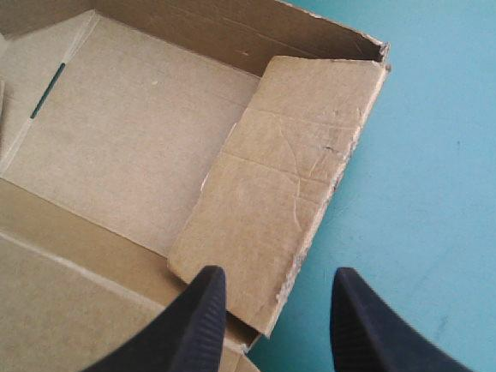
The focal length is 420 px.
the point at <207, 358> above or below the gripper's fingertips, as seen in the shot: Below.
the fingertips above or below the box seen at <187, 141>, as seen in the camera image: Below.
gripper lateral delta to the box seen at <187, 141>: Left by 3 inches.
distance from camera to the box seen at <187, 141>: 14 inches.
